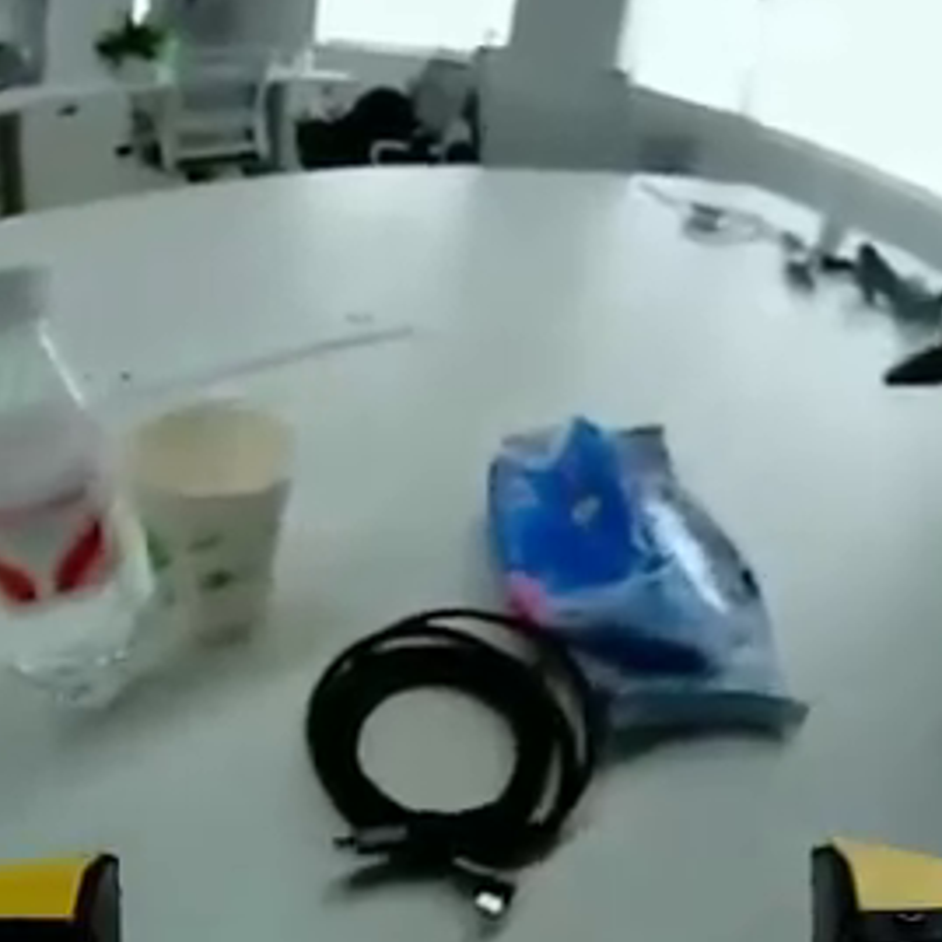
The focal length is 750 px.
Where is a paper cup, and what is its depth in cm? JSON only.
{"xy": [211, 467], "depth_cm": 29.1}
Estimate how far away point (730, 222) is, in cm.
120.3
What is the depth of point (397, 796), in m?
0.264
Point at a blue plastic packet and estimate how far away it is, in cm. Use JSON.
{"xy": [618, 565], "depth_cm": 31.9}
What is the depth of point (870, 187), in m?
1.859
